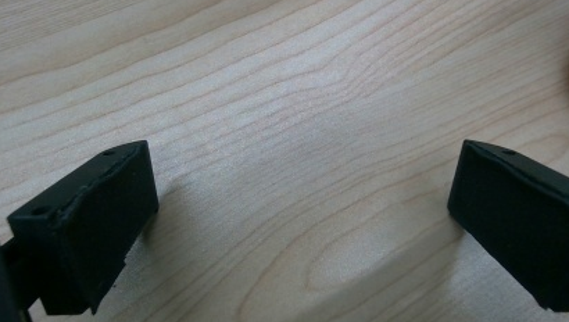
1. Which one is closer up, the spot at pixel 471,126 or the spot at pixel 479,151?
The spot at pixel 479,151
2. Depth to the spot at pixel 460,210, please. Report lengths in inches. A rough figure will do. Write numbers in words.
Three inches
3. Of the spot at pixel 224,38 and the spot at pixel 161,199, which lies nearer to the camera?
The spot at pixel 161,199
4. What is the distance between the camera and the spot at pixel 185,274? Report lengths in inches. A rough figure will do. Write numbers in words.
Three inches
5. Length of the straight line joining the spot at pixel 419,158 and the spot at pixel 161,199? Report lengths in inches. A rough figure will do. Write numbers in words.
Three inches
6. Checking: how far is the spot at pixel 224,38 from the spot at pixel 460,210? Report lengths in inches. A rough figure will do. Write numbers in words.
Four inches
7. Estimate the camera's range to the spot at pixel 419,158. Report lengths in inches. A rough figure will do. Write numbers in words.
Four inches
